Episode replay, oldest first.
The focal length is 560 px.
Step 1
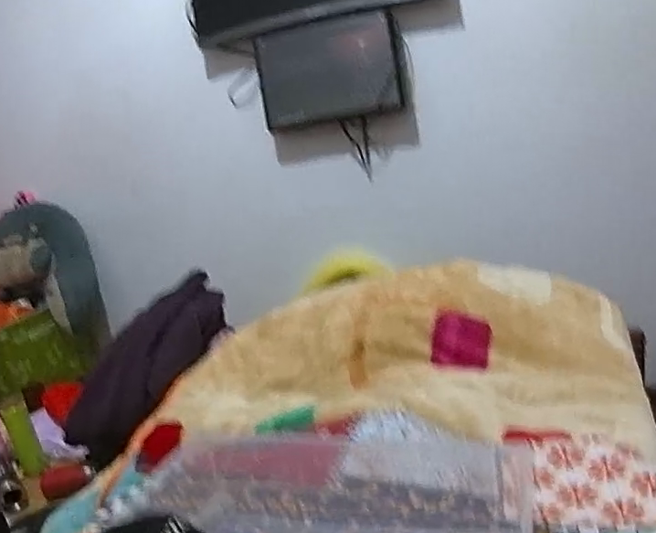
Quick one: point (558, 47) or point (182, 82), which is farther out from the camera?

point (182, 82)

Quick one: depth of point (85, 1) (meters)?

1.72

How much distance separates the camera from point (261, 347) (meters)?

0.90

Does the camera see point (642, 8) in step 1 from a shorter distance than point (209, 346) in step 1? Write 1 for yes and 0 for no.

0

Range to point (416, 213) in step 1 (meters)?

1.61

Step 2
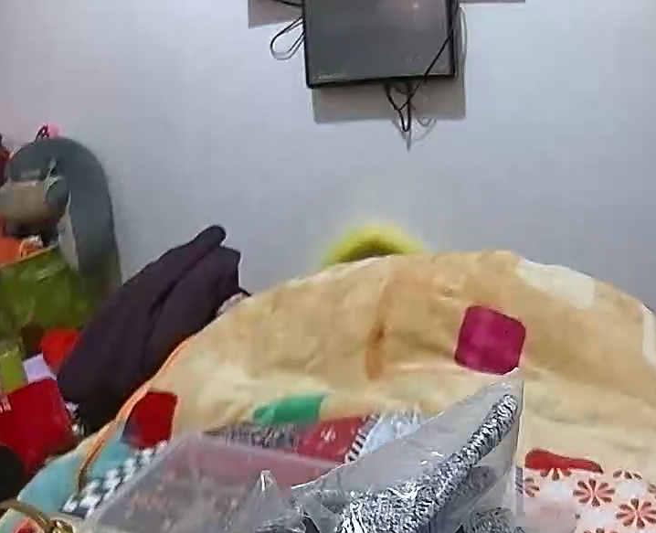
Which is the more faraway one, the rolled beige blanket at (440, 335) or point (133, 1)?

point (133, 1)

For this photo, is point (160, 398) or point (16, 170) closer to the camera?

point (160, 398)

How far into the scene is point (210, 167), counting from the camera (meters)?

1.72

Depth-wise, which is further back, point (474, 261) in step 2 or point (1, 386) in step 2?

point (1, 386) in step 2

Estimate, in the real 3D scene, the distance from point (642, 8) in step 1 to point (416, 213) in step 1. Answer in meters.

0.91

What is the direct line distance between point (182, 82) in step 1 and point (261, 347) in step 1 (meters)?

1.13

